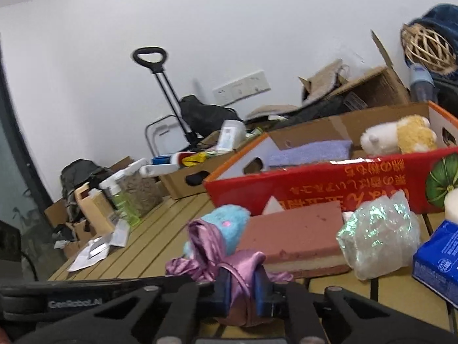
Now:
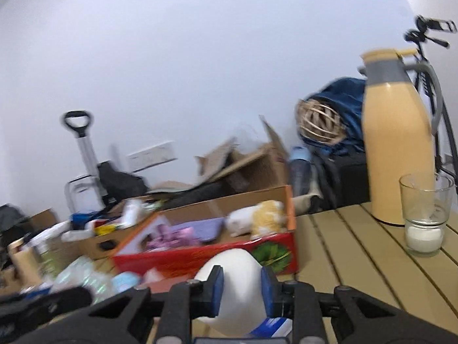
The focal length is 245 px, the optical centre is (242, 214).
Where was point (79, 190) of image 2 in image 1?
[159, 132]
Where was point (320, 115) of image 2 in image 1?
[428, 41]
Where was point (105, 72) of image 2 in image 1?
[174, 9]
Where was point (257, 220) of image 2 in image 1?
[410, 136]
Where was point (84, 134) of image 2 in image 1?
[159, 70]
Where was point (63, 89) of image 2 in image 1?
[128, 35]
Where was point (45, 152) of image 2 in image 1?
[117, 100]
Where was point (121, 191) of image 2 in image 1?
[209, 124]
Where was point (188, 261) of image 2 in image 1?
[333, 183]
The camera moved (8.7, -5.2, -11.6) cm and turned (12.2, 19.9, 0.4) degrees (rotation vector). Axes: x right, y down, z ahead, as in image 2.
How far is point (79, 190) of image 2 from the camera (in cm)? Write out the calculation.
Match in image 1: (159, 132)
Lens distortion: too large to triangulate
Depth: about 118.6 cm
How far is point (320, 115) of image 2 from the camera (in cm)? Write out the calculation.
Match in image 1: (428, 41)
Lens distortion: too large to triangulate
Depth: about 82.3 cm
